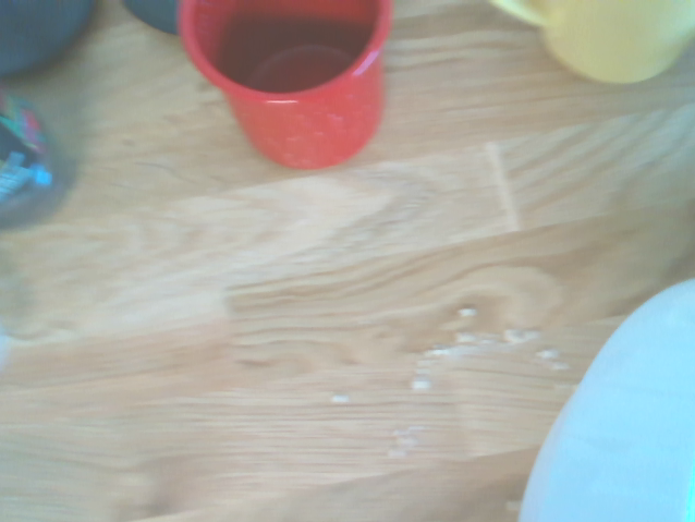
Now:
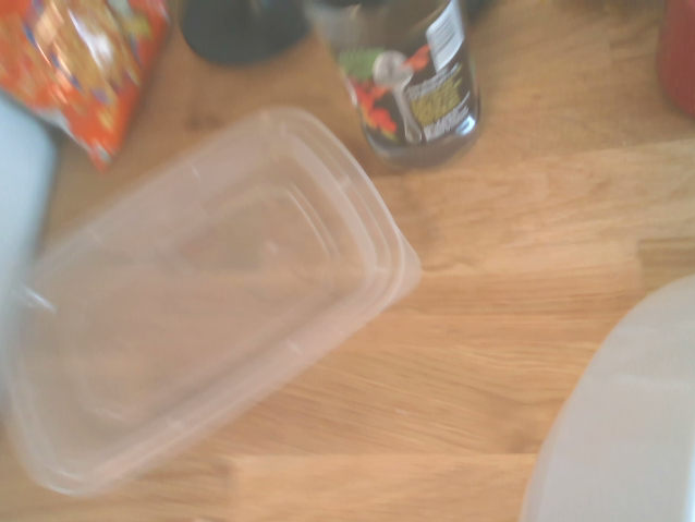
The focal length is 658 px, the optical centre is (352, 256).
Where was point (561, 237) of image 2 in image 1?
[156, 290]
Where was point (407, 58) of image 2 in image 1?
out of view
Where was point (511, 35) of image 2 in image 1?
[104, 76]
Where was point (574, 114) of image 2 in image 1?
[166, 161]
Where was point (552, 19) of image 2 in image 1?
[143, 58]
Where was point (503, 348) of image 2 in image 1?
[101, 414]
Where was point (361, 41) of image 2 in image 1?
out of view
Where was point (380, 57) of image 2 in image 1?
out of view
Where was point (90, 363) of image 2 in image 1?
out of view
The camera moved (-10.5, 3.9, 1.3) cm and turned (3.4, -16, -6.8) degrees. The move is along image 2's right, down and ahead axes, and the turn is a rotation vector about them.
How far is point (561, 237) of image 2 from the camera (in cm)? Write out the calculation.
Same point in image 1: (156, 290)
Lens distortion: small
Corrected for the turn = (156, 290) rotated by (-3.4, 16, 6.8) degrees = (340, 315)
Disparity in x = 340 - 561 = -221 px
Pixels from centre = 340 - 352 = -12 px
Depth = (focal length × move right - pixels from centre × move ahead) / disparity = (658 × (-10.5) - (-12) × 1.3) / (-221) = (-6909 - (-15.6)) / (-221) = -6893.4 / (-221) = 31.2 cm
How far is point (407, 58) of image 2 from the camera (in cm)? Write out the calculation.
Same point in image 1: out of view, so can't triangulate
Depth by eye ≈ 25.7 cm
